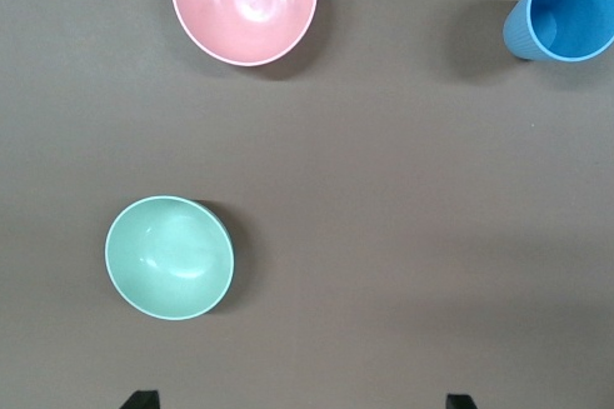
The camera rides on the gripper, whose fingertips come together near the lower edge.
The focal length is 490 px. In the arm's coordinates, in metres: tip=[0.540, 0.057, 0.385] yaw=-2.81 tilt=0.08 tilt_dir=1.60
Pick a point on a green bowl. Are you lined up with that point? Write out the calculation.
Green bowl: pixel (168, 248)
Spot straight below the gripper: (335, 213)
Error right in the picture ~ -0.192 m
Error up in the picture ~ -0.039 m
Picture right, in the arm's axes = (cos(yaw), sin(yaw)) = (cos(-2.81), sin(-2.81)) = (-0.946, -0.326)
Picture up, in the arm's axes = (-sin(yaw), cos(yaw)) = (0.326, -0.946)
Move = error right * picture right + error up * picture up = -0.192 * (-0.946, -0.326) + (-0.039) * (0.326, -0.946) = (0.169, 0.099) m
Target = tip + move = (0.540, 0.057) + (0.169, 0.099) = (0.709, 0.156) m
Length of the move = sqrt(0.169**2 + 0.099**2) = 0.196 m
Lined up (within 0.02 m)? 0.196 >= 0.02, so no
